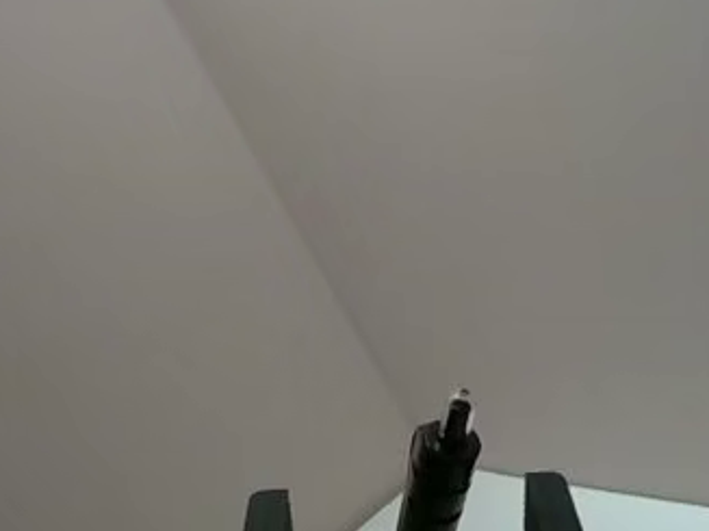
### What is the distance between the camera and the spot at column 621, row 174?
54.1 cm

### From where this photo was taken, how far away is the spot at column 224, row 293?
98.7 cm

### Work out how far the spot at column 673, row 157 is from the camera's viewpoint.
50.1 cm

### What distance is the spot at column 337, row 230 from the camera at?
88.6 cm

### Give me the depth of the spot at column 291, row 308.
102.5 cm

